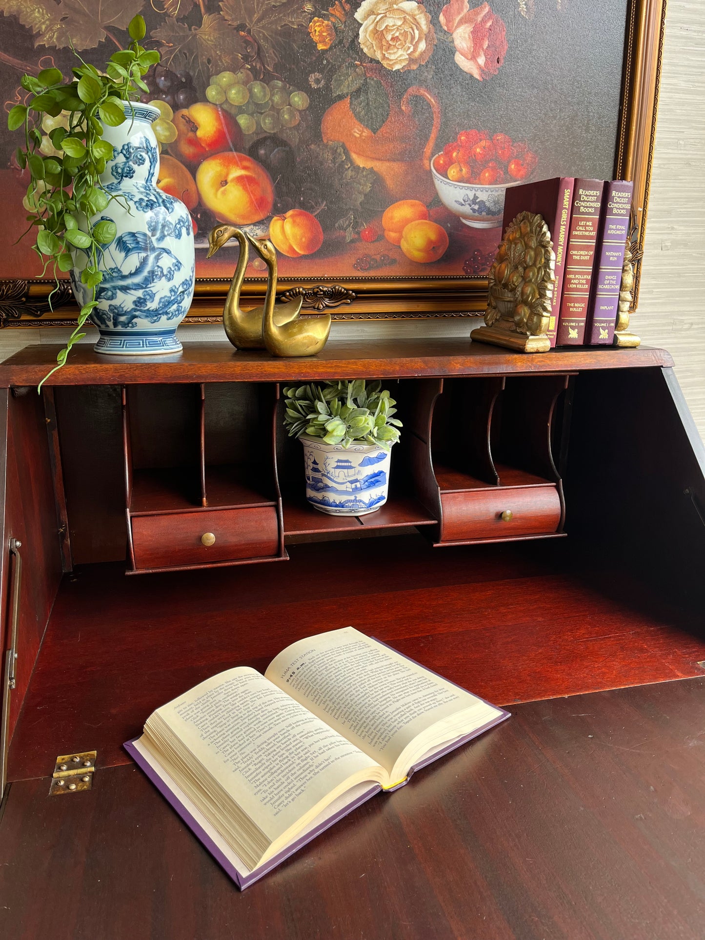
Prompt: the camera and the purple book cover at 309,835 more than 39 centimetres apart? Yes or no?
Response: yes

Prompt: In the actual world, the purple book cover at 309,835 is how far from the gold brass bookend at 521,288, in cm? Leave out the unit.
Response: 67.6

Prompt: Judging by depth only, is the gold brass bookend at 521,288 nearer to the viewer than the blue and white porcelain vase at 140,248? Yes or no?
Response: no

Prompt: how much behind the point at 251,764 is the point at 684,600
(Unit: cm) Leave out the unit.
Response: 31.6

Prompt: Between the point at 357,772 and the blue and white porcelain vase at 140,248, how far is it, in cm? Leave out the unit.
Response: 55.9

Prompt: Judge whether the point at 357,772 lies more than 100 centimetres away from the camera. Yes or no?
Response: no

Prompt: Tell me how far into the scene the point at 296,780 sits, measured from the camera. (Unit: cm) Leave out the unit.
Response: 77.7

